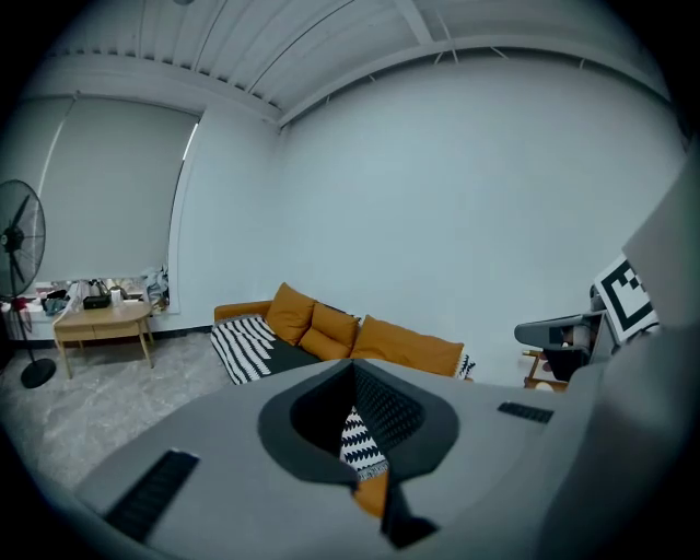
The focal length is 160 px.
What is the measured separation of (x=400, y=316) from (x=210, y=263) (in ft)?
6.296

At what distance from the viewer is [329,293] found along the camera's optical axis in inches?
48.06

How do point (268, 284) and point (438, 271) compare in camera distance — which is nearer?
point (438, 271)

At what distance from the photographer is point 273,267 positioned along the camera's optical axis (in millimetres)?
1671

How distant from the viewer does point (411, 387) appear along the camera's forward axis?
6.9 cm

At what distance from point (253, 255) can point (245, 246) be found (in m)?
0.141

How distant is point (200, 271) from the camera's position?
1.391 meters

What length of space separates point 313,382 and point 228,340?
50.96 inches

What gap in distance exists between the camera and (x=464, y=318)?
73.1 cm

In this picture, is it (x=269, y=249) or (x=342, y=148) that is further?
(x=269, y=249)

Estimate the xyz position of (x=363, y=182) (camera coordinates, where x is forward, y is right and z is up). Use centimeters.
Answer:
(105.7, 8.2, 68.0)

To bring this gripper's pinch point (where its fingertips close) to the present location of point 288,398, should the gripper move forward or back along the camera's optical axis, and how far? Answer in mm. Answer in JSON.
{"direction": "back", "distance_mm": 50}

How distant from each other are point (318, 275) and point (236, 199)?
1372 mm

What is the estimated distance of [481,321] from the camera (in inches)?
26.87

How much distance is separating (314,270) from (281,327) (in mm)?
514

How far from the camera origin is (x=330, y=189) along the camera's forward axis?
1.234 meters

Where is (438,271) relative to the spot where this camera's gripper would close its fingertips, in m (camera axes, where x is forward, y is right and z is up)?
(0.703, 0.445, 0.093)

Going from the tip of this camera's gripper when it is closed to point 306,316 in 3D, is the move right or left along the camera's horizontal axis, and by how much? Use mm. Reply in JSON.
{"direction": "left", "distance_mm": 330}

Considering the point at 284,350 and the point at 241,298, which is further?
the point at 241,298

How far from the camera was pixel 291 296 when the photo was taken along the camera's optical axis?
1.293 meters

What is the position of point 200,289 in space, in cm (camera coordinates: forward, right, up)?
(141.0, -161.9, -10.8)

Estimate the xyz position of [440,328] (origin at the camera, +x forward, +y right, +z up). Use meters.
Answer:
(0.800, 0.469, -0.263)

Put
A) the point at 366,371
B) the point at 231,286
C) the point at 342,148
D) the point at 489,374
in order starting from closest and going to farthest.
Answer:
the point at 366,371, the point at 489,374, the point at 342,148, the point at 231,286

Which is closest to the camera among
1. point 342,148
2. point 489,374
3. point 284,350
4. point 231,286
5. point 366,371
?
point 366,371

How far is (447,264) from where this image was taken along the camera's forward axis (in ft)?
2.570

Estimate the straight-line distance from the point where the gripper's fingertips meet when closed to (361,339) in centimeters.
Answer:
83.3

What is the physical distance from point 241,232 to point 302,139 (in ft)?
4.168
